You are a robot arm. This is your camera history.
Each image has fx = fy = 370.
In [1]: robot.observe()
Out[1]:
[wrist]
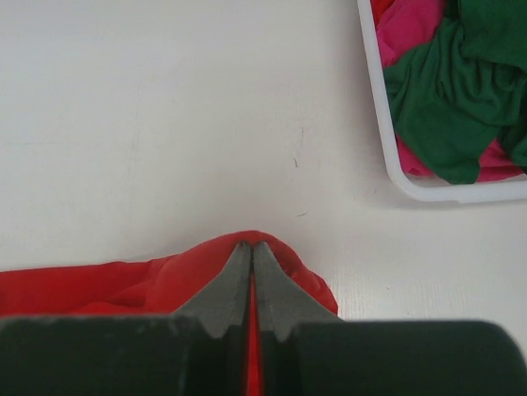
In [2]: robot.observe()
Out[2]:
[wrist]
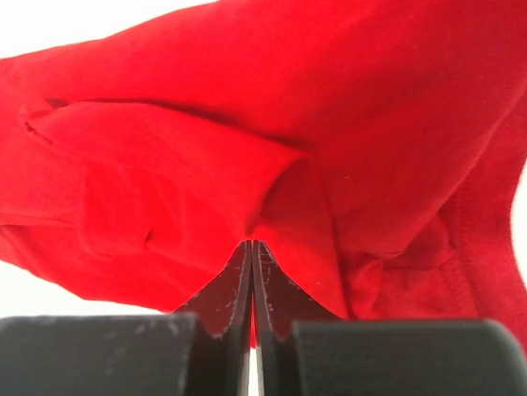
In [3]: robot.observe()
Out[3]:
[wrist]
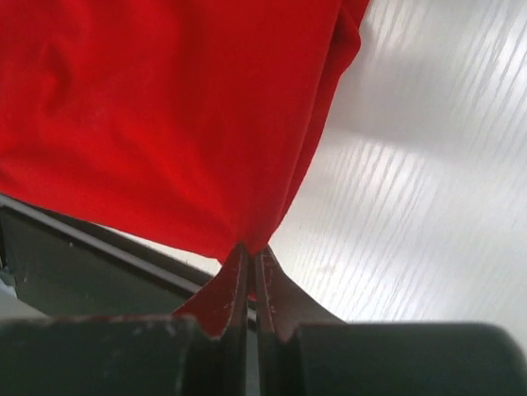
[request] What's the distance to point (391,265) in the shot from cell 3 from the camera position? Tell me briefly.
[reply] Depth: 0.239 meters.
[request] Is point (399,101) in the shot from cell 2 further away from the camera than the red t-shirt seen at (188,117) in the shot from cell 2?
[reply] no
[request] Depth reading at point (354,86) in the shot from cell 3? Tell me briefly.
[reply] Around 0.200 meters.
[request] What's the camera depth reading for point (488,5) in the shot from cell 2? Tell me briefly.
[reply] 0.108 meters or so.
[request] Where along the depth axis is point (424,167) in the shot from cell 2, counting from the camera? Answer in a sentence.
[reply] Point (424,167) in the shot from cell 2 sits about 0.129 meters away.
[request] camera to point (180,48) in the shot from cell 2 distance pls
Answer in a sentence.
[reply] It's roughly 0.157 meters from the lens.
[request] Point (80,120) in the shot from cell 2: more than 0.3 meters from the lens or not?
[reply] no
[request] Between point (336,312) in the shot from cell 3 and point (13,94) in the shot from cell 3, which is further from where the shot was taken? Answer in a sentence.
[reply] My answer is point (336,312) in the shot from cell 3.
